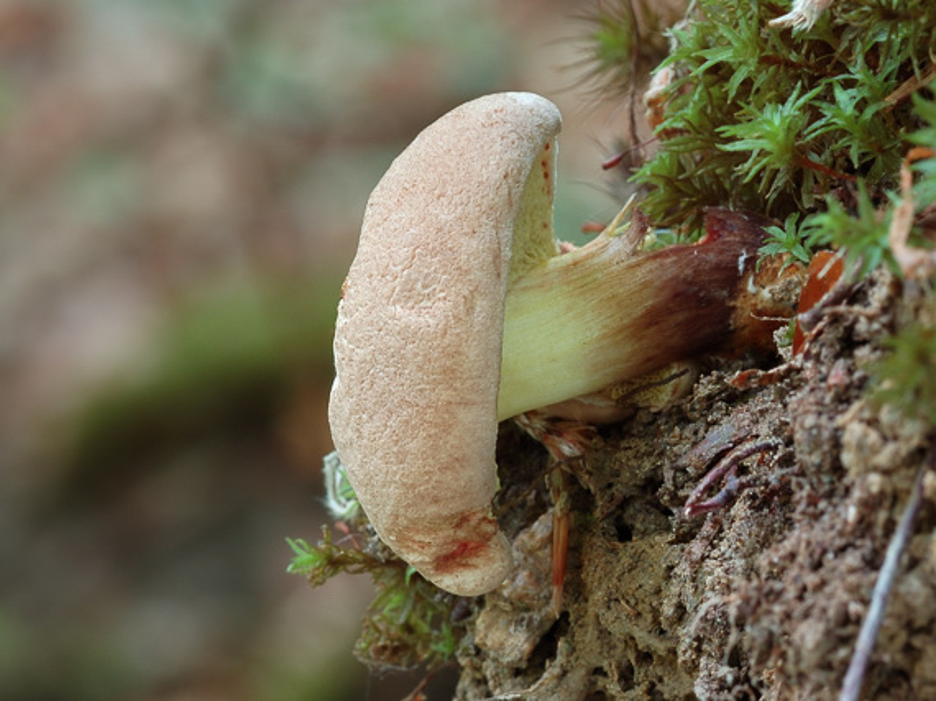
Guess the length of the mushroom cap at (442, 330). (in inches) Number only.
2
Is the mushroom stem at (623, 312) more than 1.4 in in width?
no
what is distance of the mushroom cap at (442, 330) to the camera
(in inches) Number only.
5
